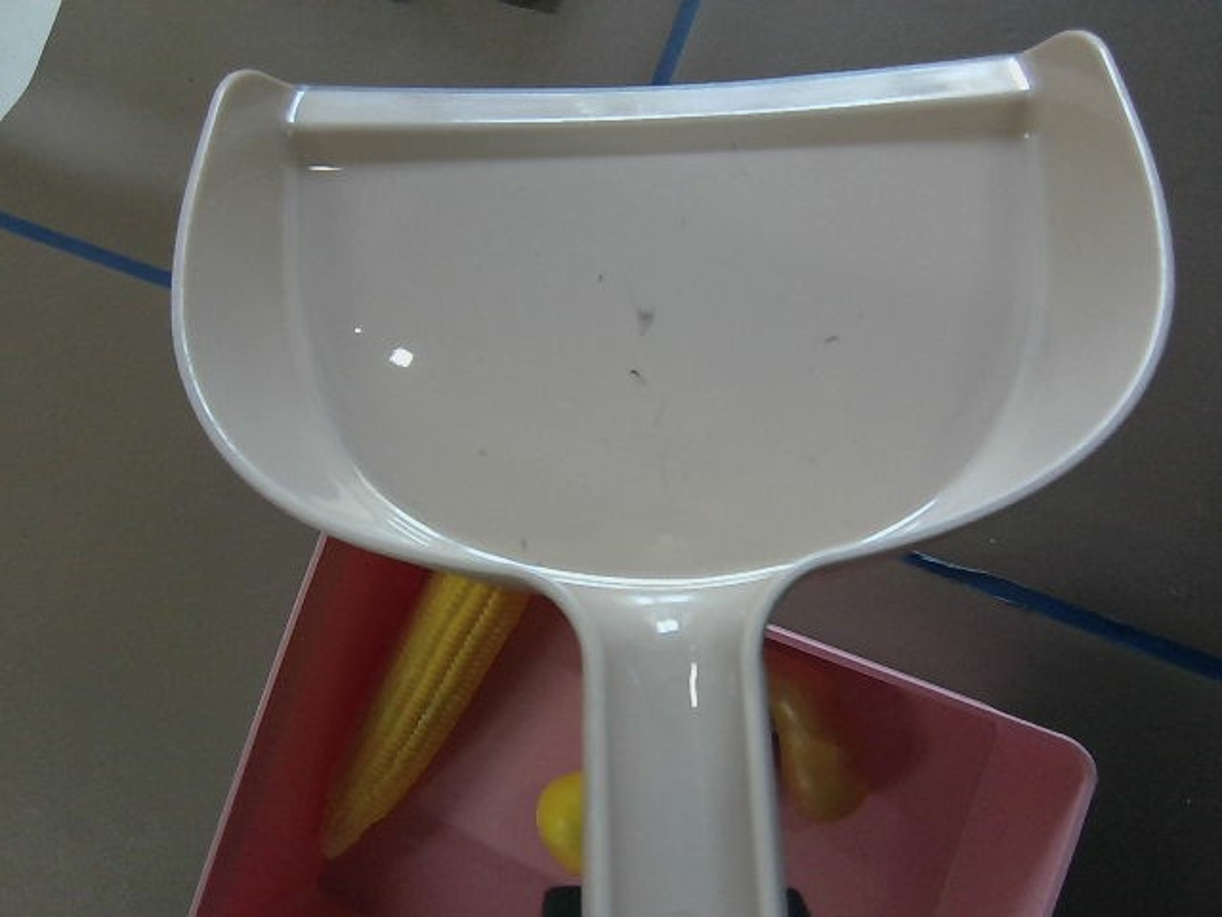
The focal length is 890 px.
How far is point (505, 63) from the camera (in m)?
0.507
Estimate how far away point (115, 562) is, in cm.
53.0
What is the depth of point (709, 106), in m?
0.242
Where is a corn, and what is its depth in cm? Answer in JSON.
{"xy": [464, 619], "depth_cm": 43.0}
